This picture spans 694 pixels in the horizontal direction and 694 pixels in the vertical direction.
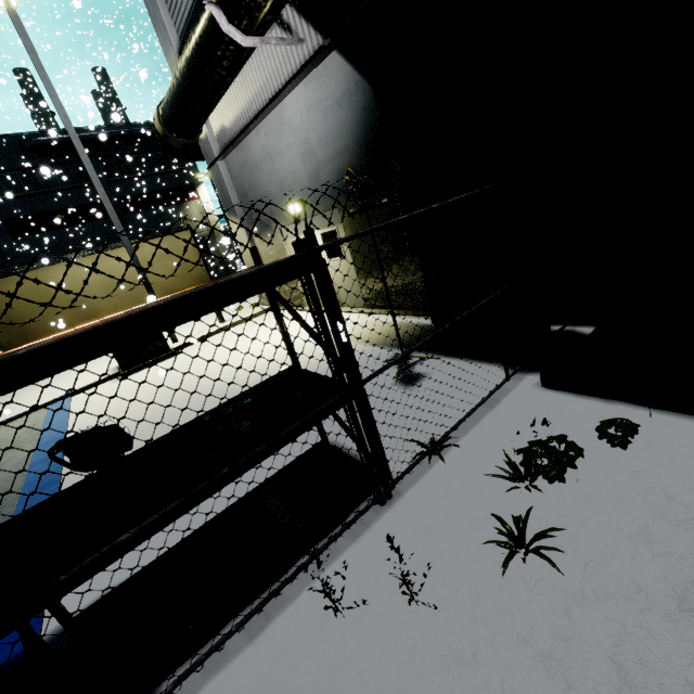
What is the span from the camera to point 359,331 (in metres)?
7.41

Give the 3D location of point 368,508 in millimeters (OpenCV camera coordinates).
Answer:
(171, 1304, 2811)

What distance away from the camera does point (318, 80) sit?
6777mm

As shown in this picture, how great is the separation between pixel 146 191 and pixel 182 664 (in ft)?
125

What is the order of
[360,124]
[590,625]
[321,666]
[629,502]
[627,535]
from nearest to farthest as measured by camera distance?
1. [590,625]
2. [321,666]
3. [627,535]
4. [629,502]
5. [360,124]

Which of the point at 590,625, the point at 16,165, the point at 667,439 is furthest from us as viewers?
the point at 16,165

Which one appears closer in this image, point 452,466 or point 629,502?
point 629,502

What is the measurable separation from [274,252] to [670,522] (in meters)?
10.8

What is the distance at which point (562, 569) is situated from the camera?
6.79 feet

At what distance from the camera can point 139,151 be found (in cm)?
3127

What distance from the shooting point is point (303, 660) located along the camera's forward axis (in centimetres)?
202

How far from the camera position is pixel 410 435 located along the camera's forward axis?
144 inches

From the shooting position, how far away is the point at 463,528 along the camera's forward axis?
8.19 feet

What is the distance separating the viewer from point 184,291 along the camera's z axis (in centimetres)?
285

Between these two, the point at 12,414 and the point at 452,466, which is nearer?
the point at 452,466

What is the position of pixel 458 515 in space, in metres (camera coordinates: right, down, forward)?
(0.84, 1.27, 2.62)

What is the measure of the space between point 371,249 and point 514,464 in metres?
5.86

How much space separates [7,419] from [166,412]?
6275 millimetres

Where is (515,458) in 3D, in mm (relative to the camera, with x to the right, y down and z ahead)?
(1436, 947, 2955)

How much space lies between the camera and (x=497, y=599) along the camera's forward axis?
2.02 meters

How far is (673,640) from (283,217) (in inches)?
402

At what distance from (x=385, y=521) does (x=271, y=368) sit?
4.59 meters

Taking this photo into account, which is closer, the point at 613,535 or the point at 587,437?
the point at 613,535
